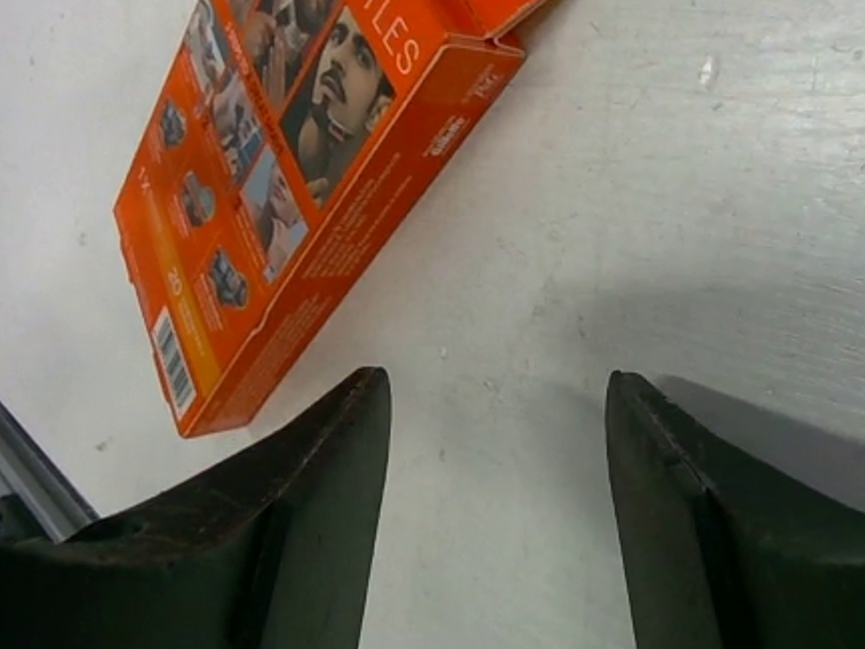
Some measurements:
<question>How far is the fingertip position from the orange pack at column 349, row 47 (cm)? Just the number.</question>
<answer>8.4</answer>
